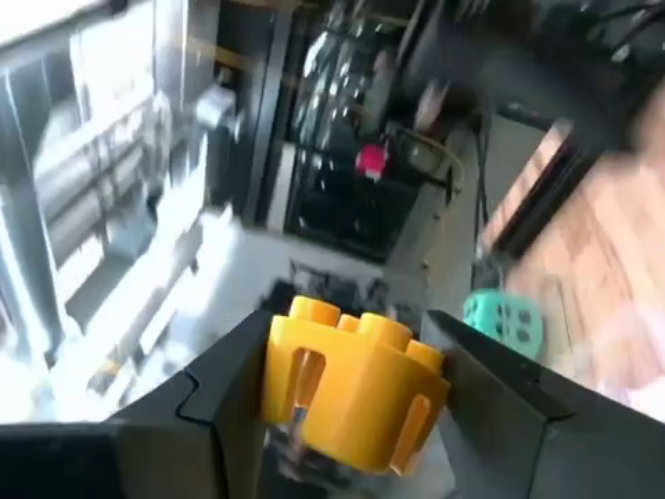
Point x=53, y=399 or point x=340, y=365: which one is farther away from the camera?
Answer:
point x=53, y=399
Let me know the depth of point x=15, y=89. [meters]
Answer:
approx. 1.86 meters
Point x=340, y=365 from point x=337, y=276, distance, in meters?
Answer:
approx. 5.15 meters
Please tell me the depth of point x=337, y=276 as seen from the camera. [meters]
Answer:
approx. 5.22 meters
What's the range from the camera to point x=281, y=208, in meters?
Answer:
approx. 5.35 meters
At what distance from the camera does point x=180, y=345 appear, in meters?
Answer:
approx. 4.43 meters
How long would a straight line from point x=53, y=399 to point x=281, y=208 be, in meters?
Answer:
approx. 3.02 meters
